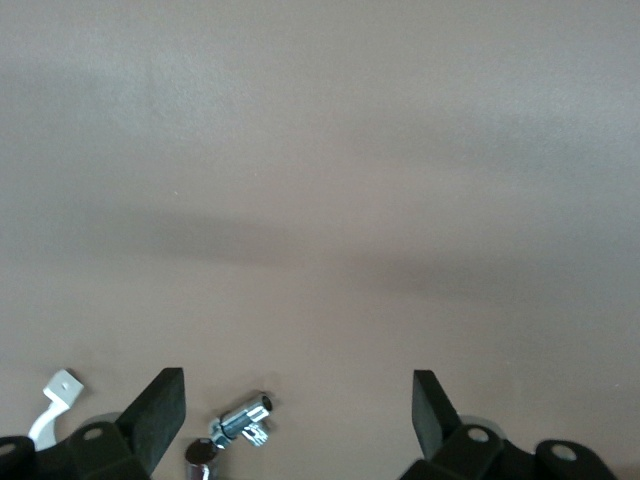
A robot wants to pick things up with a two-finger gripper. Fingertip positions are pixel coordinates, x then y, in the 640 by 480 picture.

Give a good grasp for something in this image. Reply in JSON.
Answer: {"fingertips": [[228, 398], [269, 444]]}

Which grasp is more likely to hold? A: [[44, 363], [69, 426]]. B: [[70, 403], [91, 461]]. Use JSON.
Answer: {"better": "A", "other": "finger_hits_object"}

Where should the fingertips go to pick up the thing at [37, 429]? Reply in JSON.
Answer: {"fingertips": [[39, 397], [80, 414]]}

